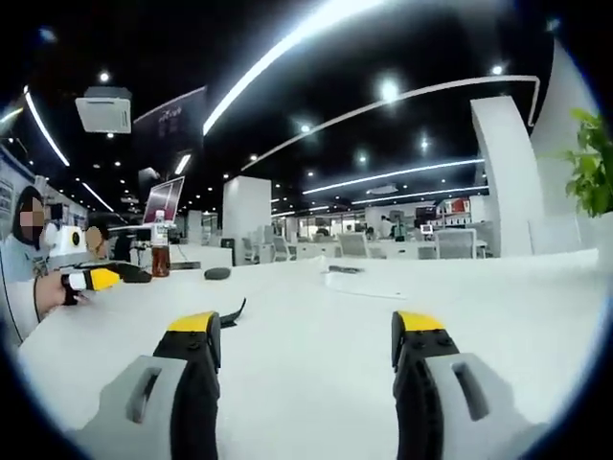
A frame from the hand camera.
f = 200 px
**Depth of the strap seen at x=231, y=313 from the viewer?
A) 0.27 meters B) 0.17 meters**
A

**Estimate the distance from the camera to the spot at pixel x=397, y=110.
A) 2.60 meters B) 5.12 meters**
A

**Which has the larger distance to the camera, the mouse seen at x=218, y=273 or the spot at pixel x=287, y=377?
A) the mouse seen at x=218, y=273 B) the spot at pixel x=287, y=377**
A

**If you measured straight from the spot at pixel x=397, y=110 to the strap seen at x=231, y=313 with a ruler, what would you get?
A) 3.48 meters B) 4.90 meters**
A

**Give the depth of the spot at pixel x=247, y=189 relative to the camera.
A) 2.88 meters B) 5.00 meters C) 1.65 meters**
B

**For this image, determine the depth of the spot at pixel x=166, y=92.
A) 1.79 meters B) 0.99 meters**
A

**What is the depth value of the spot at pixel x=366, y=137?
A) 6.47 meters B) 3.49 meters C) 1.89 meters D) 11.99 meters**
B

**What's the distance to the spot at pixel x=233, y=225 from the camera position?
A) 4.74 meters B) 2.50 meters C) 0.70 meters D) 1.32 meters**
A

